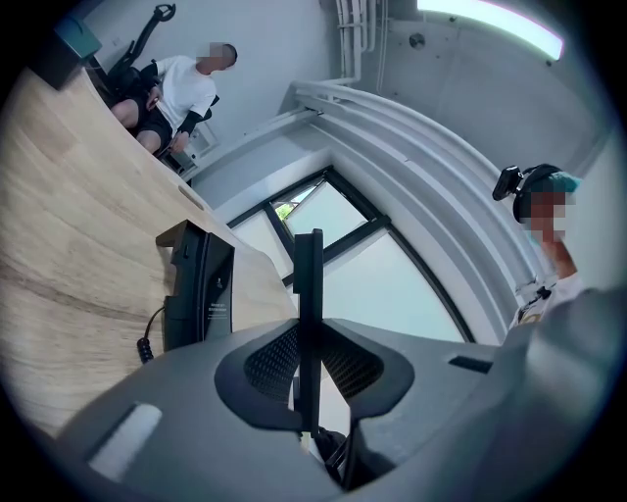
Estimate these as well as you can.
* **point <221, 279> compared to point <362, 204>, nearer:** Point <221, 279>.
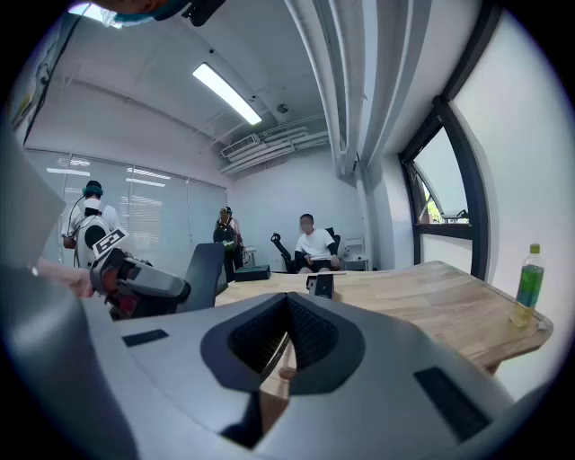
* **point <181, 259> compared to point <367, 123>, nearer:** Point <367, 123>.
